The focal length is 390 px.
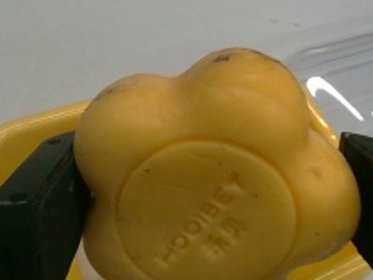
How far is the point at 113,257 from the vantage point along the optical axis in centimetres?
8.7

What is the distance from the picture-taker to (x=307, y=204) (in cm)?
7.8

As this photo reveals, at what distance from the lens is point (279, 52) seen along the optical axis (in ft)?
1.072

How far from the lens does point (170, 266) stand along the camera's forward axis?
83mm

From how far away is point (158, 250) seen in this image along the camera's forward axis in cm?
8.4

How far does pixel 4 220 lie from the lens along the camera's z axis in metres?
0.068

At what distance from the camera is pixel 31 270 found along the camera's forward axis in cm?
7.0

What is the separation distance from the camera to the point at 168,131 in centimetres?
7.7

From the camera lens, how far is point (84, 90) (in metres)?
0.275
